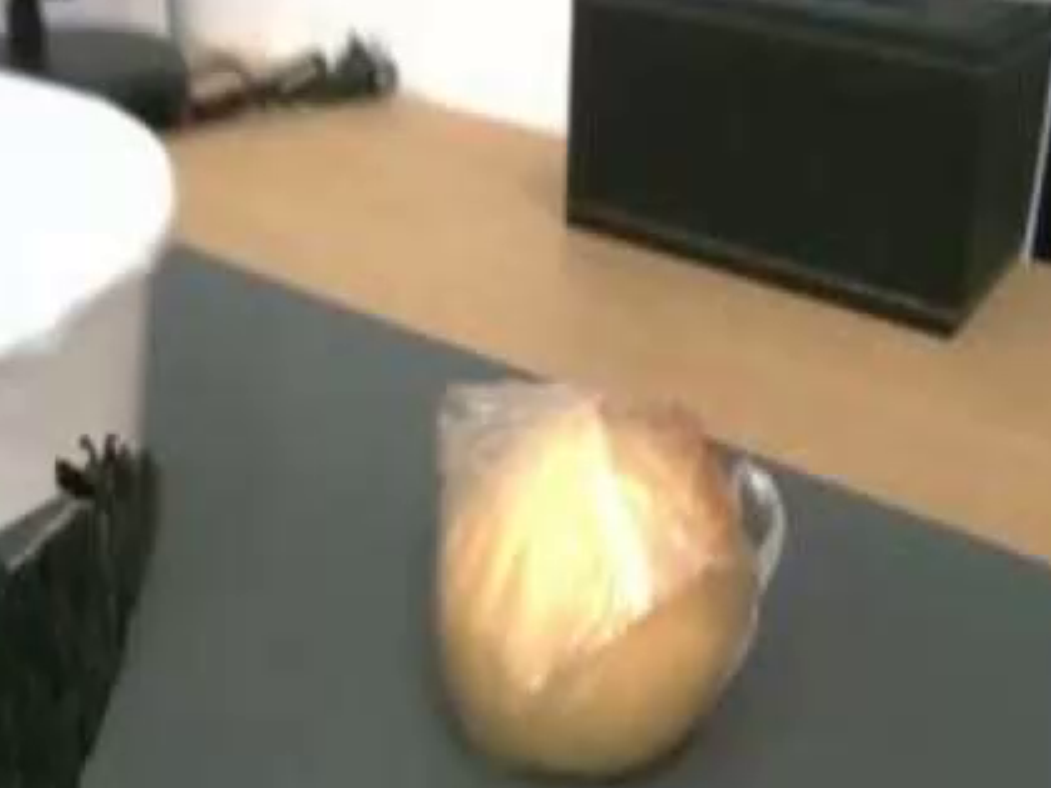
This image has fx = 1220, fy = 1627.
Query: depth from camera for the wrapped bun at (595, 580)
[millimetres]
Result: 280 mm.
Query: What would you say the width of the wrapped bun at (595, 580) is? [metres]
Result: 0.083 m.
